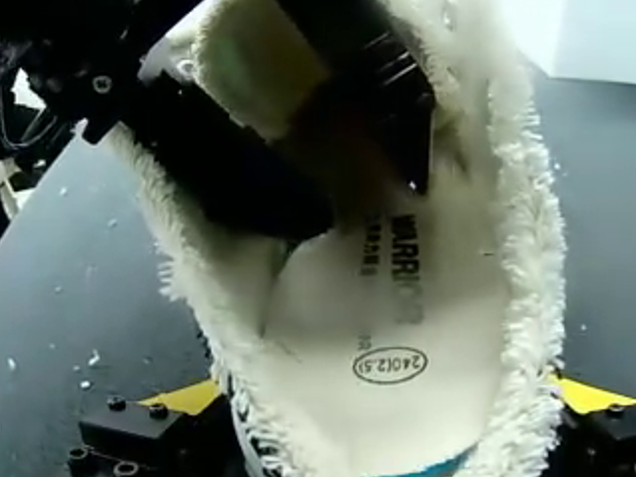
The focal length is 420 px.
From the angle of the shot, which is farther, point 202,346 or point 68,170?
point 68,170

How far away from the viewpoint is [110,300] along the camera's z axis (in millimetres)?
157

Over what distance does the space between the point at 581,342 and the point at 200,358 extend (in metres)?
0.13

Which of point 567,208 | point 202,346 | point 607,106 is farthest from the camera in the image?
point 607,106

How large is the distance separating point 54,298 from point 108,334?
0.141 ft

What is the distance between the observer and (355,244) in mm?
124

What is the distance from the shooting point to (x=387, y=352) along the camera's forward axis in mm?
96

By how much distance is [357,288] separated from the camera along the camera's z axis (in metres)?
0.11

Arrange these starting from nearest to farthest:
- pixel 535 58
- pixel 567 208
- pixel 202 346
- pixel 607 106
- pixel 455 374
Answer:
pixel 455 374 → pixel 202 346 → pixel 567 208 → pixel 607 106 → pixel 535 58

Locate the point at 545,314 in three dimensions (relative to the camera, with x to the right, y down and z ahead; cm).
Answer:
(4.4, 1.5, 7.3)

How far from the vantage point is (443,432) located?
0.08 metres

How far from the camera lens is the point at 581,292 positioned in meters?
0.13

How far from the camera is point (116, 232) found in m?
0.19

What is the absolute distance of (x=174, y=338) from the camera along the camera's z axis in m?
0.14

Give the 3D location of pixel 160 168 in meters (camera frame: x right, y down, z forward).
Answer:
(-0.041, -0.018, 0.104)

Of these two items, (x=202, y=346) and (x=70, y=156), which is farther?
(x=70, y=156)

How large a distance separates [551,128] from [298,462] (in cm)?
23.9

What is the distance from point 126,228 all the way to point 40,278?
0.170 feet

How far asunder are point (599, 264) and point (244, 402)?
0.14 meters

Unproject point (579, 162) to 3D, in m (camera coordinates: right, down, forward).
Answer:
(0.141, -0.042, 0.195)

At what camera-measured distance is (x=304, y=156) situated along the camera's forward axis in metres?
0.13

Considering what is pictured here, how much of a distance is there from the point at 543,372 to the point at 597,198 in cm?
14.6

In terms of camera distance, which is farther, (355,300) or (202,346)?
(202,346)
